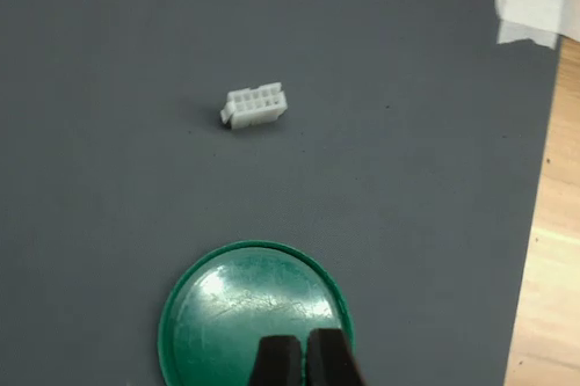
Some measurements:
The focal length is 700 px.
est. length of the terminal (m): 0.030
the terminal z-depth (m): 0.312
true distance the lid located at (234, 315) to the terminal located at (254, 107) (m): 0.093
depth at the lid (m): 0.311
